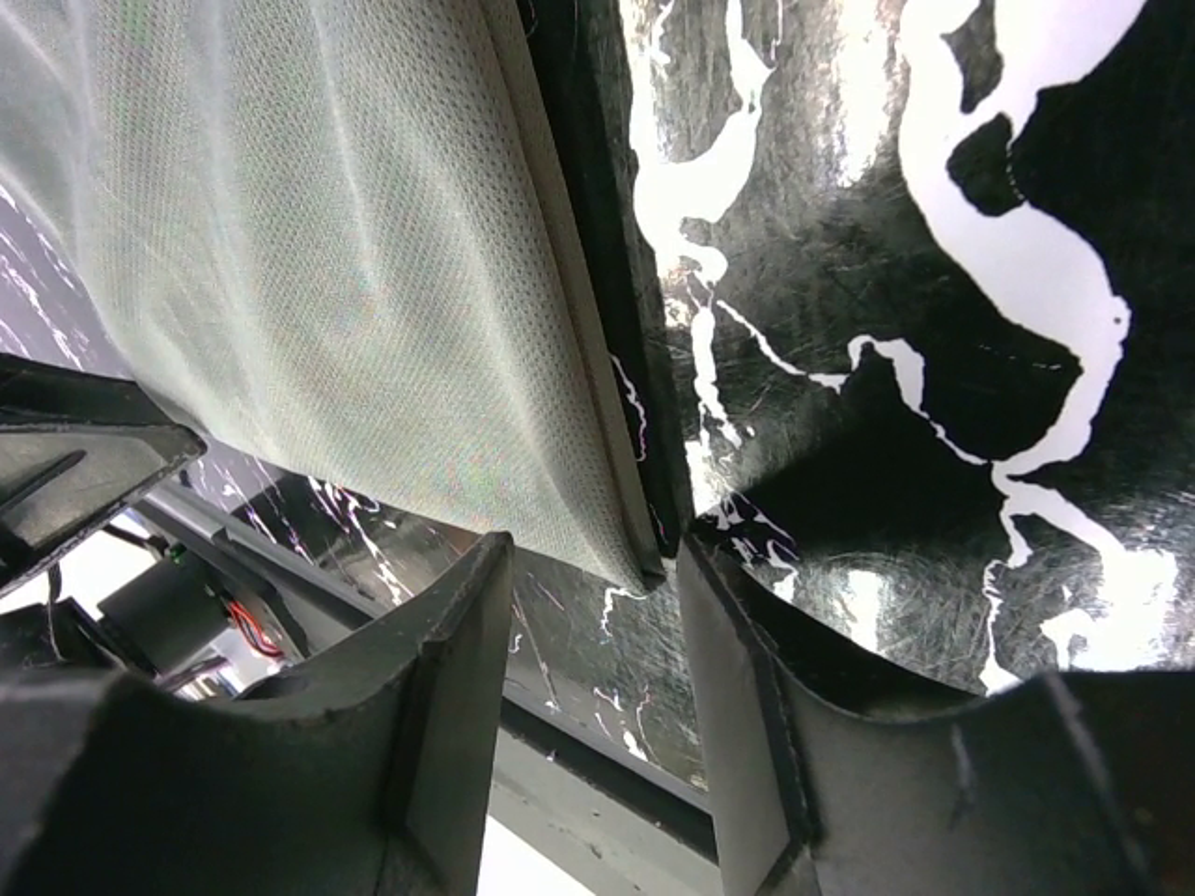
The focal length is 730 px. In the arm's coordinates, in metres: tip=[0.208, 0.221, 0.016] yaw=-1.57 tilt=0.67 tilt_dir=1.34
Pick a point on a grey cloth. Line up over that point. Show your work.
Grey cloth: pixel (295, 196)
Spot straight below the gripper: (611, 536)
Offset right in the image ≈ -0.073 m
Offset up in the image ≈ 0.057 m
Image right, in the arm's axes = (cos(yaw), sin(yaw)) = (cos(-1.57), sin(-1.57)) = (0.001, -1.000)
Image up, in the arm's axes = (-sin(yaw), cos(yaw)) = (1.000, 0.001)
Move = offset right * image right + offset up * image up = -0.073 * (0.001, -1.000) + 0.057 * (1.000, 0.001) = (0.057, 0.073) m
Target = tip + move = (0.208, 0.221) + (0.057, 0.073) = (0.265, 0.294) m
Length of the move = sqrt(0.057^2 + 0.073^2) = 0.093 m
Lined up already (within 0.02 m)? 0.093 >= 0.02, so no
